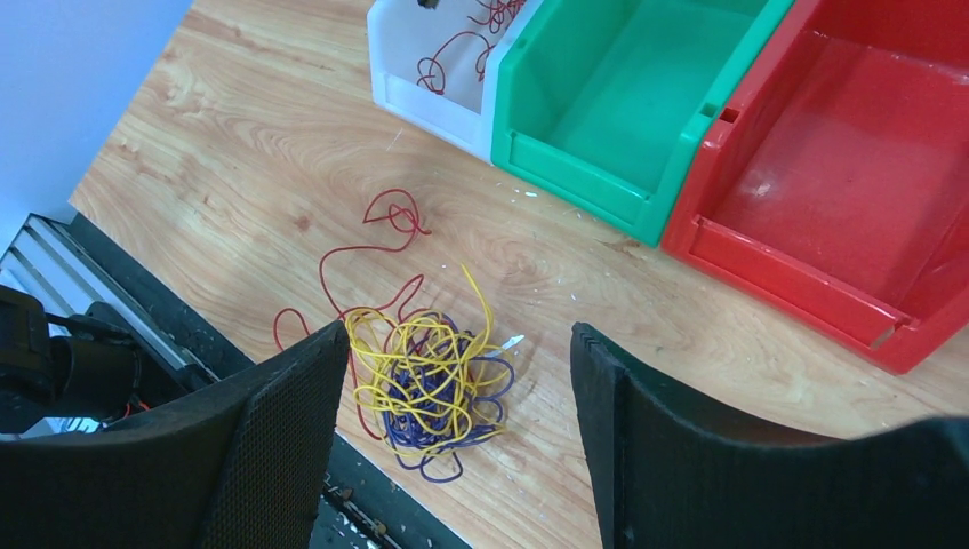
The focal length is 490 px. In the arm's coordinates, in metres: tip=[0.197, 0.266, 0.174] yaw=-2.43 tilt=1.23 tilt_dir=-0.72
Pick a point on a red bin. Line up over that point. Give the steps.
Red bin: pixel (818, 217)
Where the gripper would land: (572, 390)
Error right in the image: about 0.143 m
Error up in the image: about 0.086 m
Image right, in the arm's axes = (cos(yaw), sin(yaw)) = (cos(-2.43), sin(-2.43)) = (-0.757, -0.653)
Image up, in the arm's axes = (-sin(yaw), cos(yaw)) = (0.653, -0.757)
Move = error right * image right + error up * image up = 0.143 * (-0.757, -0.653) + 0.086 * (0.653, -0.757) = (-0.052, -0.158) m
Goal = tip + move = (0.197, 0.266) + (-0.052, -0.158) = (0.145, 0.108) m
Distance to move = sqrt((-0.052)^2 + (-0.158)^2) = 0.166 m
Lined up before the move (within 0.02 m)? 0.166 >= 0.02, so no
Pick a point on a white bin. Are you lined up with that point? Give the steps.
White bin: pixel (408, 29)
Where the gripper would land: (572, 390)
Error right in the image: about -0.092 m
Error up in the image: about 0.253 m
Image right, in the arm's axes = (cos(yaw), sin(yaw)) = (cos(-2.43), sin(-2.43)) = (-0.757, -0.653)
Image up, in the arm's axes = (-sin(yaw), cos(yaw)) = (0.653, -0.757)
Move = error right * image right + error up * image up = -0.092 * (-0.757, -0.653) + 0.253 * (0.653, -0.757) = (0.235, -0.131) m
Goal = tip + move = (0.197, 0.266) + (0.235, -0.131) = (0.432, 0.135) m
Distance to move = sqrt(0.235^2 + (-0.131)^2) = 0.269 m
Lined up (within 0.02 m)? 0.269 >= 0.02, so no
